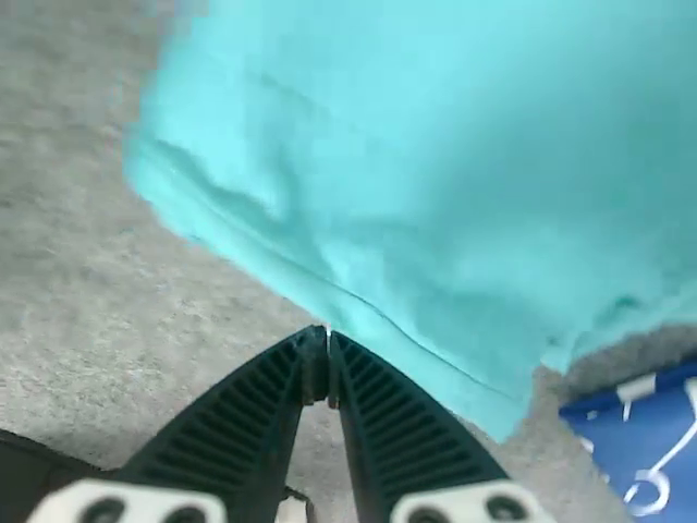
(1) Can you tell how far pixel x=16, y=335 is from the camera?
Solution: It's about 22.4 cm away.
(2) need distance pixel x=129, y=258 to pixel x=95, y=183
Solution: approx 3.2 cm
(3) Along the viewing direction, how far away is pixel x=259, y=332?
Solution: Approximately 21.4 cm.
